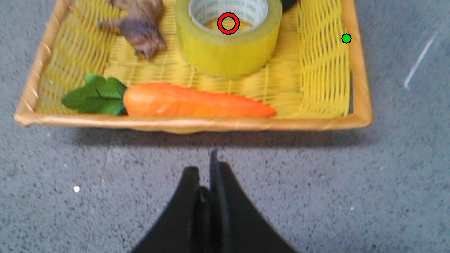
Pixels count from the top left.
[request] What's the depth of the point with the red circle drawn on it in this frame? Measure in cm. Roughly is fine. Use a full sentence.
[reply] The depth of the point with the red circle drawn on it is 45 cm.
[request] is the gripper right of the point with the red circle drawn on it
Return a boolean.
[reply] false
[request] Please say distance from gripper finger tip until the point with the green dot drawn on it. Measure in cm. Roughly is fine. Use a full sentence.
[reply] From the end effector fingertips to the point with the green dot drawn on it it is 28 cm.
